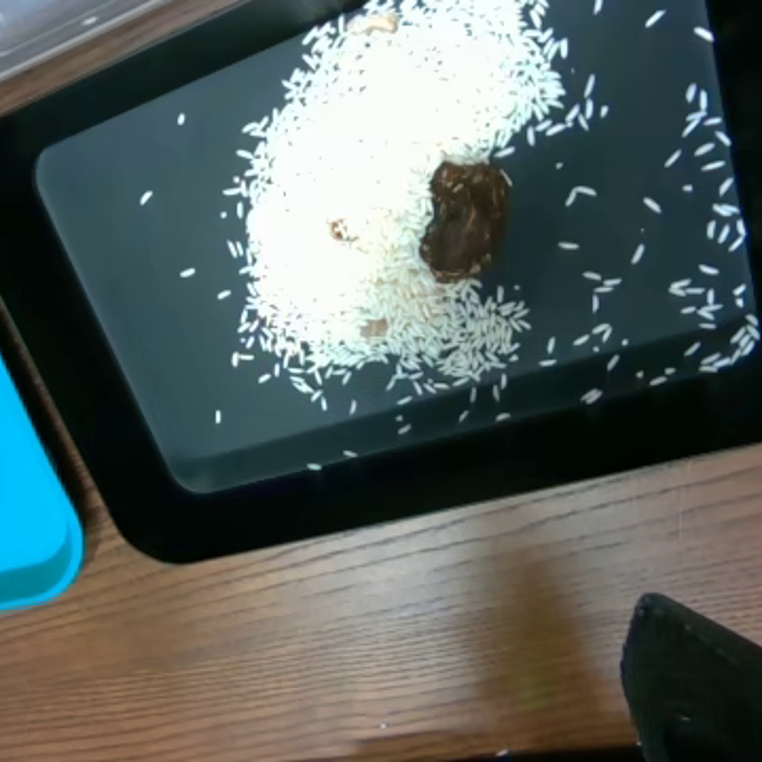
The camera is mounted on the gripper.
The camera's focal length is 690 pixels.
How much further along its pointing direction must the tool tip go to reach the level of the black tray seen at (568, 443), in mm? About 166mm.
Is the black tray right of the gripper or left of it? Right.
